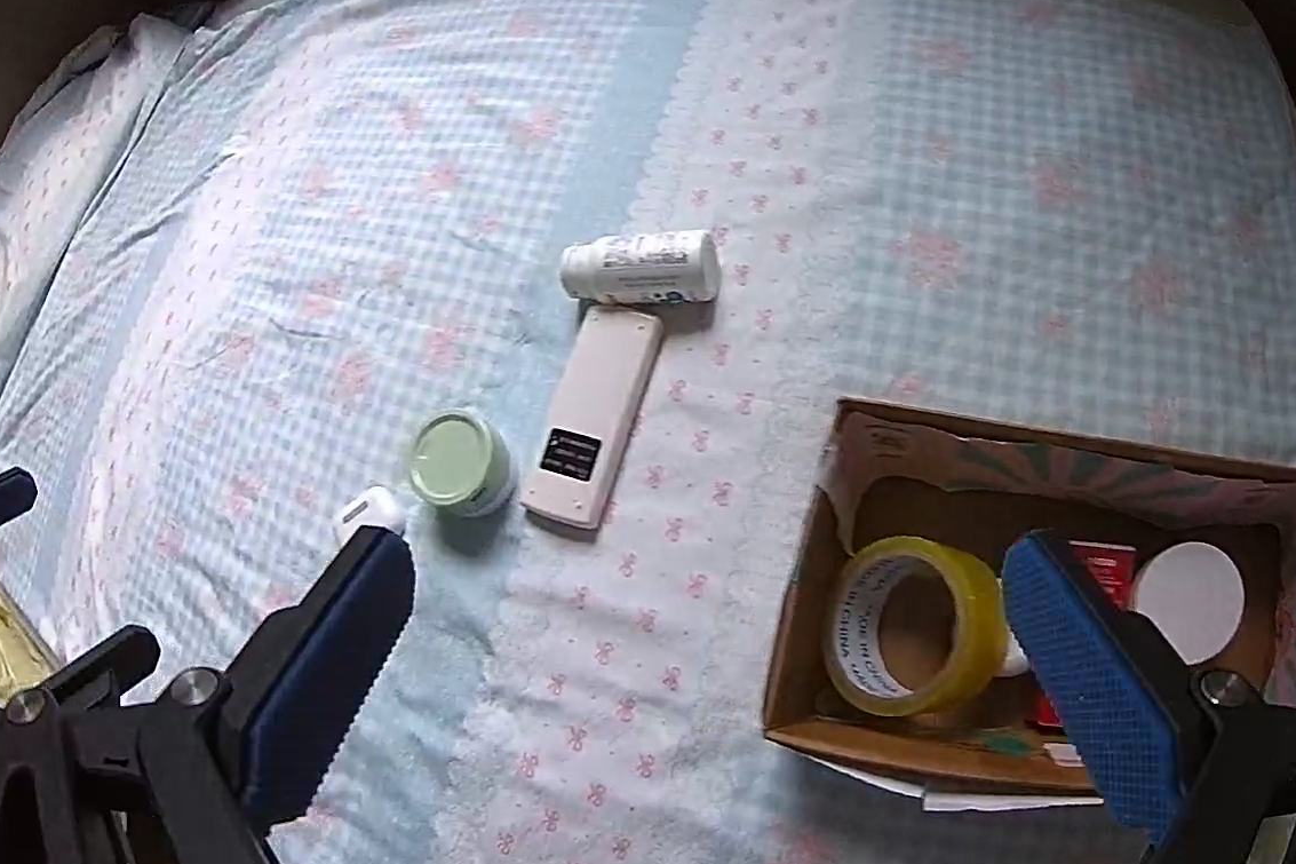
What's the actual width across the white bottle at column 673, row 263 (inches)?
2 in

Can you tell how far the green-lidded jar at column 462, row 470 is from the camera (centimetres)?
44 cm

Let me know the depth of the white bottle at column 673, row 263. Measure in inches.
18 in

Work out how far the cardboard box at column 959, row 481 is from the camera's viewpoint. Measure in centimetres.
38 cm

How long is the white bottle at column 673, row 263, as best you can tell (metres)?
0.11 m

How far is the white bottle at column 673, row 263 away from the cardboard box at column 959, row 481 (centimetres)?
23 cm

